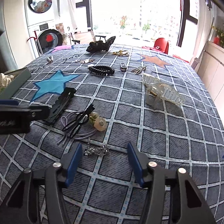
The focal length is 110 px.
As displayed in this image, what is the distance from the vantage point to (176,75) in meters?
0.267

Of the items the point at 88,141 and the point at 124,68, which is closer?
the point at 88,141

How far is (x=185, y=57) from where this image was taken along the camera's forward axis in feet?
4.192

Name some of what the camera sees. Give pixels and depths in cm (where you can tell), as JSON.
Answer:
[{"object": "black coil tie", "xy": [101, 70]}, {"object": "dark scrunchie", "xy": [100, 45], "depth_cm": 34.2}, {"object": "silver chain", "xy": [97, 150]}]

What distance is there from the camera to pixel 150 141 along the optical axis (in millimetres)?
131

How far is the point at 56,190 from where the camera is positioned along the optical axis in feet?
0.146

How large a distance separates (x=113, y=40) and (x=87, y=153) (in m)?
0.391

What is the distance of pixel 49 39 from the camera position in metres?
1.204

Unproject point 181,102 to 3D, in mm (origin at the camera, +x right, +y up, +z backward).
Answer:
(138, 21, -178)

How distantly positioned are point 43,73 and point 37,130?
212 millimetres

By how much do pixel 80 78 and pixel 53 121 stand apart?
0.124m

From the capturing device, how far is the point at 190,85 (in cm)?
24.5

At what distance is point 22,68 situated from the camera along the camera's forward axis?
0.783ft

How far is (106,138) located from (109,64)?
0.222m

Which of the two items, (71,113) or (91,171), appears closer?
(91,171)

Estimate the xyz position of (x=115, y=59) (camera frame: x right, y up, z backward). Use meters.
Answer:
(0.013, 0.168, -0.309)

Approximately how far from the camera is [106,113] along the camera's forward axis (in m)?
0.161

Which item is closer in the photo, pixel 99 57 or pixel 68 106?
pixel 68 106
